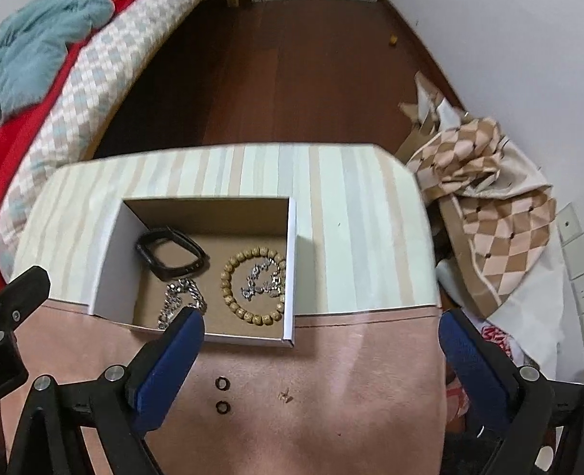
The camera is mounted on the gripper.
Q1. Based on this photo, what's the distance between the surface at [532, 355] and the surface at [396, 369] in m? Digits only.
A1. 0.445

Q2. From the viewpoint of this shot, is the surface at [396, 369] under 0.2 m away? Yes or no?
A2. No.

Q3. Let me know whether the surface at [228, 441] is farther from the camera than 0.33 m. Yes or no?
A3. No.

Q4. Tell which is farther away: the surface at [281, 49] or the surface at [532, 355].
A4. surface at [281, 49]

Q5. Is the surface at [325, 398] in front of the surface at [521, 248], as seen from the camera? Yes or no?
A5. Yes.

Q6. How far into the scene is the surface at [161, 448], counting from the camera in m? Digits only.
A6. 0.218

